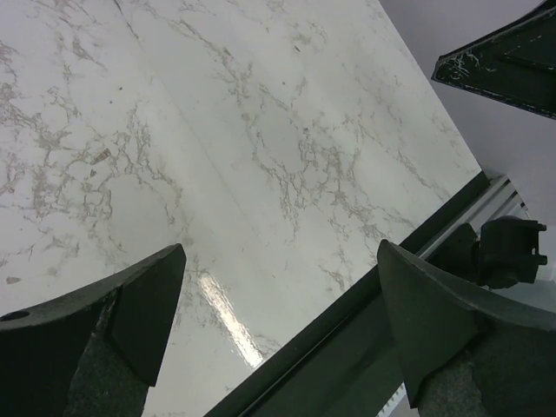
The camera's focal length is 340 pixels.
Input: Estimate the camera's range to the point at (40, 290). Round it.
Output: 32 centimetres from the camera.
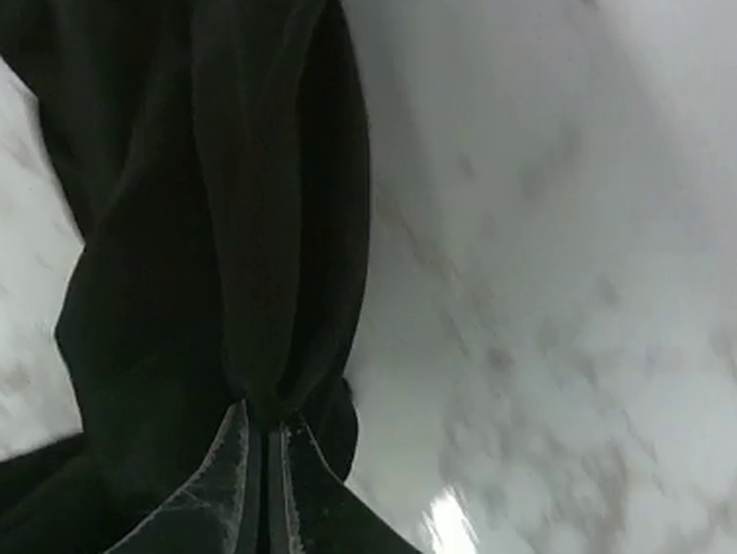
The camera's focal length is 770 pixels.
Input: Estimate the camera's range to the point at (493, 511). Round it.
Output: 30 centimetres from the camera.
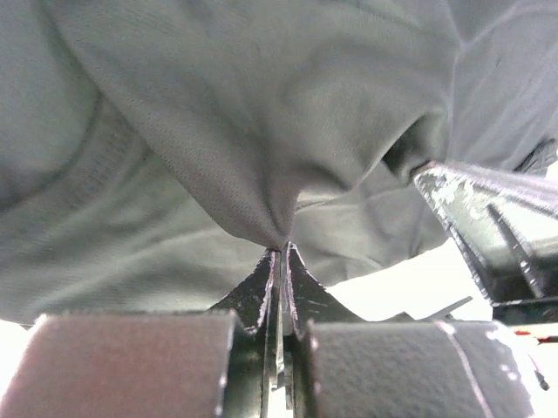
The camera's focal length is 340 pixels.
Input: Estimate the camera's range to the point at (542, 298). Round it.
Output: 16 centimetres from the camera.
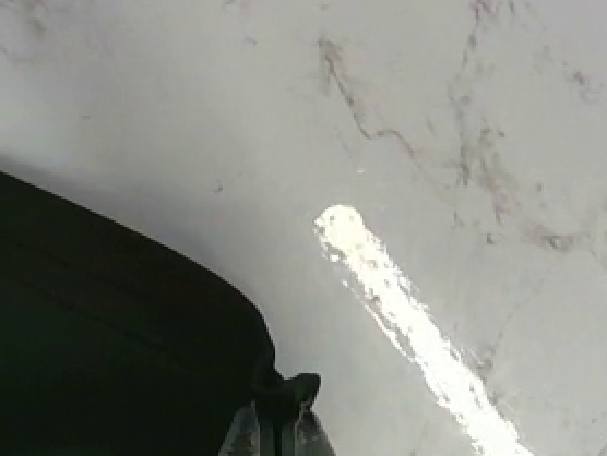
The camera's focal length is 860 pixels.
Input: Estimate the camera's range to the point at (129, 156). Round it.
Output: 17 centimetres from the camera.
